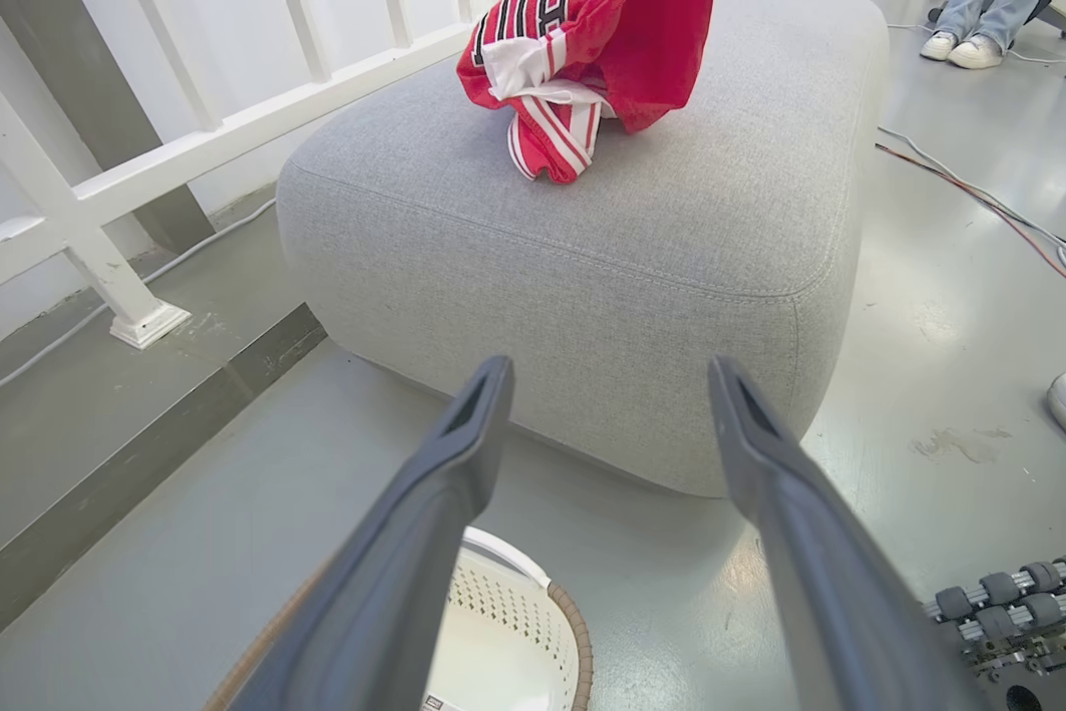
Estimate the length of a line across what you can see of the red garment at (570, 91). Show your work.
True size ≈ 17.0 cm
Endpoints: (466, 91), (690, 91)
Apparent size = 690 − 466 = 224 px
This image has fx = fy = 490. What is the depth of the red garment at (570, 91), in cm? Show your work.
Distance from the camera = focal length × true size / apparent size = 490 × 17.0 / 224 = 37.2 cm
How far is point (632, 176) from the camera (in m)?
0.386
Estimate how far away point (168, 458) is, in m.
0.559
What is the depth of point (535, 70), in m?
0.345
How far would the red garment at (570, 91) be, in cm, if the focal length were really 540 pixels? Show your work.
Distance from the camera = focal length × true size / apparent size = 540 × 17.0 / 224 = 41.0 cm
